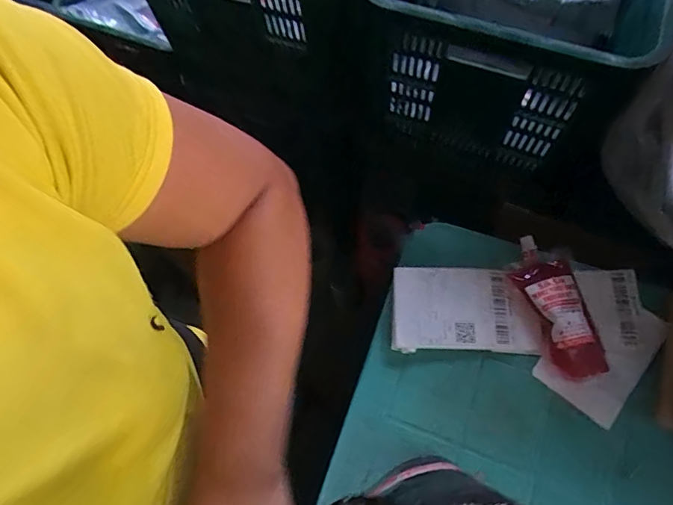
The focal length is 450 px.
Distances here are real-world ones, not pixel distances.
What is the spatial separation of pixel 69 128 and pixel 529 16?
80.2 cm

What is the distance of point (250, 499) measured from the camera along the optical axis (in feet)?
0.885

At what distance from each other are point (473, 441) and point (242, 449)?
1.092ft

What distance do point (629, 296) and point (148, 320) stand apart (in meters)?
0.575

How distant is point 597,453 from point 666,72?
1.362ft

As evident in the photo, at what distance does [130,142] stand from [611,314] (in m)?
0.562

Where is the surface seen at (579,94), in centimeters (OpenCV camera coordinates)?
(29.0, -18.8, 53.5)

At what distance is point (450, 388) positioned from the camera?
1.735ft

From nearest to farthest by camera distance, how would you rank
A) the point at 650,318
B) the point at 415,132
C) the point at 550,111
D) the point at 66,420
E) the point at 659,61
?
the point at 66,420, the point at 659,61, the point at 650,318, the point at 550,111, the point at 415,132

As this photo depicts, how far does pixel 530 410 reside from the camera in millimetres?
524

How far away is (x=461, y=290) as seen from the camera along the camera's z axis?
562 millimetres

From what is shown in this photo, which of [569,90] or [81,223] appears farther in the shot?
[569,90]

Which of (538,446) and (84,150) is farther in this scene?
(538,446)

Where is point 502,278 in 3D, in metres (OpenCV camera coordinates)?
(0.210, 0.033, 0.567)

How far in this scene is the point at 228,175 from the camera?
0.296 meters

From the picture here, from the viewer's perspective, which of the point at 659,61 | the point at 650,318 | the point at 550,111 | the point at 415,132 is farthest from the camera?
the point at 415,132

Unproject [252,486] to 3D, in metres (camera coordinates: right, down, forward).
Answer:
(-0.051, 0.142, 0.273)

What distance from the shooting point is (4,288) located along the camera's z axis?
0.158m

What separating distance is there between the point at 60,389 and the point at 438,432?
0.440 meters

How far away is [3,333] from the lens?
0.522ft

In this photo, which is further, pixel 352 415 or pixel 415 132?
pixel 415 132

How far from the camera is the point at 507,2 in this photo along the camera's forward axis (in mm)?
752

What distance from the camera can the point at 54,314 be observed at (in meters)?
0.174
